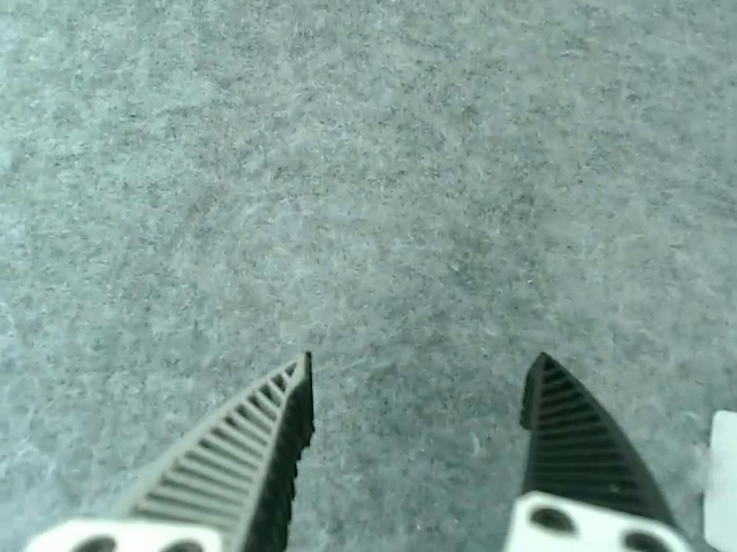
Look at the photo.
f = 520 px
the surface at <240, 36> camera depth (m): 0.229
the surface at <308, 253> camera depth (m): 0.205
the surface at <150, 321> camera depth (m): 0.191
the surface at <82, 312> camera depth (m): 0.190
the surface at <175, 311> camera depth (m): 0.193
the surface at <276, 145> camera depth (m): 0.217
the surface at <415, 273> depth (m): 0.207
Euclidean the surface at <82, 312>–the surface at <308, 253> (m): 0.084
